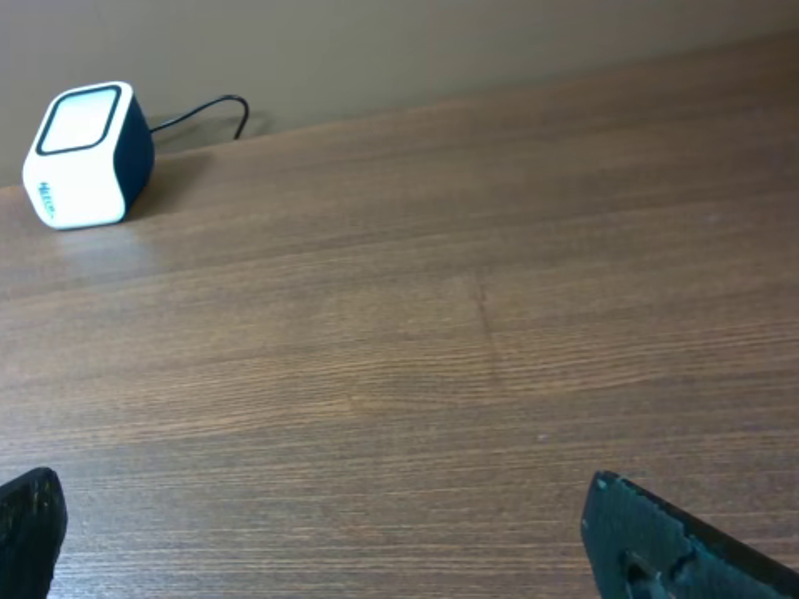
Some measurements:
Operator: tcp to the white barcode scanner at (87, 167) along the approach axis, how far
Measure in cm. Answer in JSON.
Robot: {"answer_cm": 38.4}
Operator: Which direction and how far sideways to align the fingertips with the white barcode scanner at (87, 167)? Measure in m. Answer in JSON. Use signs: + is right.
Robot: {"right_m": -0.202}
